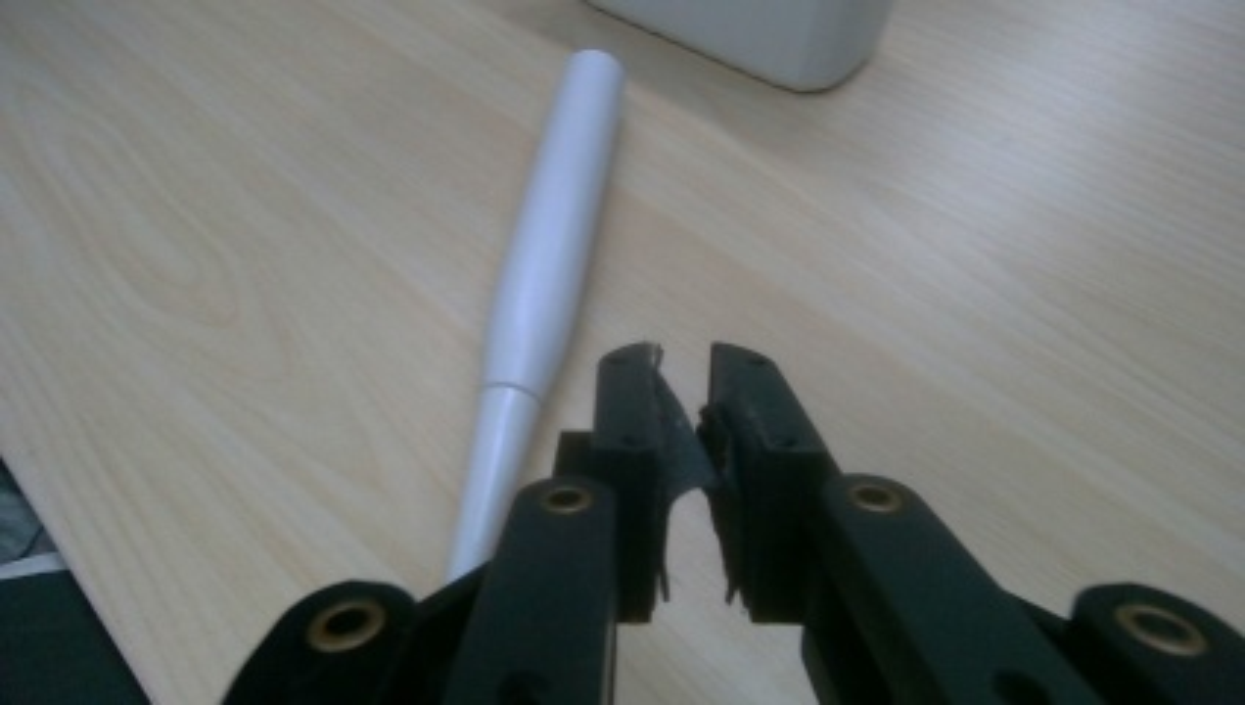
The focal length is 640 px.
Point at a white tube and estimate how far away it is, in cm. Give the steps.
Location: (550, 242)
Opposite edges: (494, 306), (571, 326)
Apparent span = √((571 - 494)² + (326 - 306)²) = 80 px
True span ≈ 2.2 cm
Distance from the camera = focal length × true span / apparent span = 640 × 2.2 / 80 = 17.6 cm
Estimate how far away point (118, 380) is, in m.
0.185
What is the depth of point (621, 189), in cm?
23.4
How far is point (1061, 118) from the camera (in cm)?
26.6
